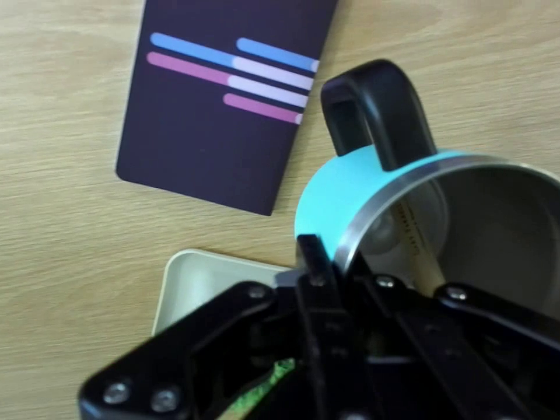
Pixel <9, 191> — depth? Report lengths in inches. A rough figure will do. Return JSON.
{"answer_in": 14}
Give the depth of pixel <331, 22> relative to the camera. Report lengths in inches. A rough figure will do. Return JSON.
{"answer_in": 13}
Estimate the distance from the camera to pixel <468, 98>. Report lengths in inches. A rough figure will do. Return JSON.
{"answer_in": 15}
